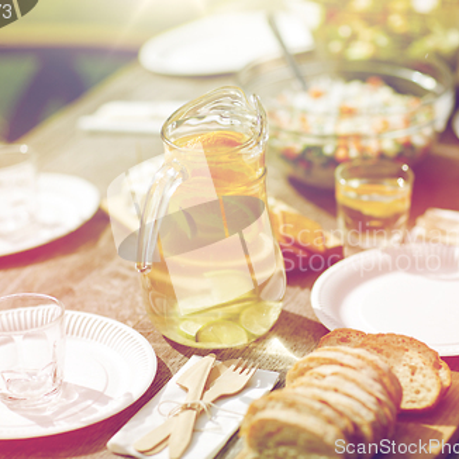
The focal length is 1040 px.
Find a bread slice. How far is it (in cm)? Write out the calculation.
Location: (393, 342)
Opposite edges: (331, 331), (448, 366)
Apparent size = √((448 - 331)² + (366 - 331)²) = 122 px
Real size ≈ 10.7 cm
Distance = focal length × real size / apparent size = 1040 × 10.7 / 122 = 91.2 cm
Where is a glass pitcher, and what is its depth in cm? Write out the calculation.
Location: (210, 227)
Opposite edges: (210, 345), (218, 89)
Apparent size = √((218 - 210)² + (345 - 89)²) = 256 px
Real size ≈ 22.4 cm
Distance = focal length × real size / apparent size = 1040 × 22.4 / 256 = 91.0 cm
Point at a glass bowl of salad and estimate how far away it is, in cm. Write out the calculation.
Location: (349, 110)
Opposite edges: (268, 116), (454, 102)
Apparent size = √((454 - 268)² + (116 - 102)²) = 187 px
Real size ≈ 22.4 cm
Distance = focal length × real size / apparent size = 1040 × 22.4 / 187 = 124.6 cm
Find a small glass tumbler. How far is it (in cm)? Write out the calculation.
Location: (24, 348)
Opposite edges: (16, 294), (33, 407)
Apparent size = √((33 - 16)² + (407 - 294)²) = 114 px
Real size ≈ 9.7 cm
Distance = focal length × real size / apparent size = 1040 × 9.7 / 114 = 88.5 cm
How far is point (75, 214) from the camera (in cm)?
122.2
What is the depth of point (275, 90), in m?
1.44
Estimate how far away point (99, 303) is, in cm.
104.7
